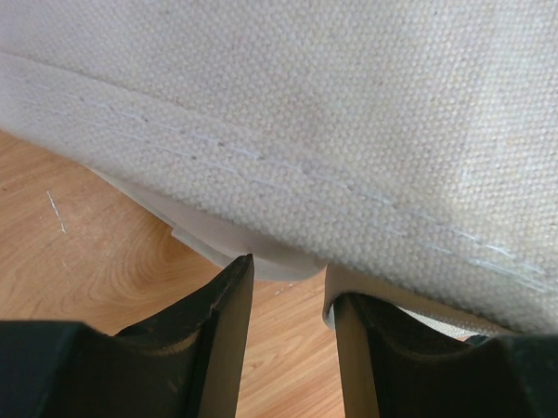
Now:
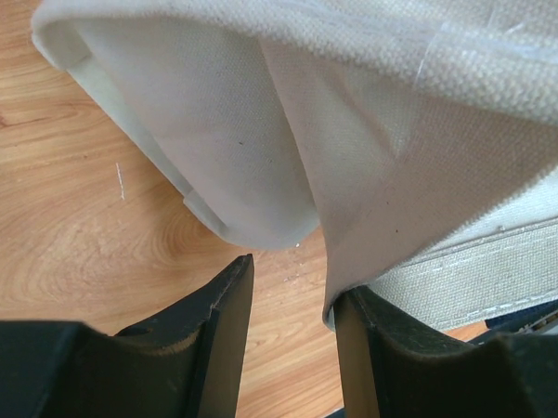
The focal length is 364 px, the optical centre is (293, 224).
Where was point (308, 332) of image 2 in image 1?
[309, 345]
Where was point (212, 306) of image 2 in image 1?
on the gripper
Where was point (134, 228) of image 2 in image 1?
[84, 265]
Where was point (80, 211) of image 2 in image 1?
[12, 256]
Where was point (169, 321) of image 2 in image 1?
on the gripper
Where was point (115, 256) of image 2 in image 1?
[68, 301]
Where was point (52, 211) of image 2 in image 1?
out of view
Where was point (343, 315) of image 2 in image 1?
on the gripper
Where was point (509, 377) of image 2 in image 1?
on the gripper
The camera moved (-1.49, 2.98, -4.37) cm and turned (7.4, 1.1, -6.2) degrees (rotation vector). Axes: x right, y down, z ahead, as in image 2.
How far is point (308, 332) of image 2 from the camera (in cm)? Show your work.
In image 1: (309, 345)
Lens distortion: small
Without the rotation = (309, 345) rotated by (-7.4, -1.1, 6.2) degrees = (286, 400)
Disparity in y = 400 − 332 = 68 px
Pixels from centre = 400 − 224 = 176 px
Depth = (focal length × move down − pixels from centre × move ahead) / disparity = (364 × 2.98 − 176 × (-4.37)) / 68 = (1084.72 − (-769.12)) / 68 = 1853.84 / 68 = 27.3 cm
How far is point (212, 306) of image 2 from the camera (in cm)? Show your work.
In image 1: it moves with the camera, so can't triangulate
Depth by eye ≈ 9.2 cm
